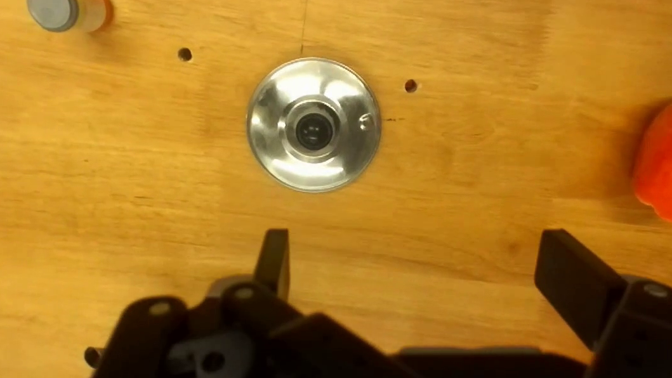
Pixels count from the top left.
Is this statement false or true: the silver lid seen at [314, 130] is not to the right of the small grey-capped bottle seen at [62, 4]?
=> False.
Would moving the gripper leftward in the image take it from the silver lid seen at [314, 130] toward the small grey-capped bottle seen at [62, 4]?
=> Yes.
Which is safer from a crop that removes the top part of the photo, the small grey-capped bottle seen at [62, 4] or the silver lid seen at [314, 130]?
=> The silver lid.
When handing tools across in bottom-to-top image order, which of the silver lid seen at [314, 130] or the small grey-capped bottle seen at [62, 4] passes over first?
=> The silver lid.
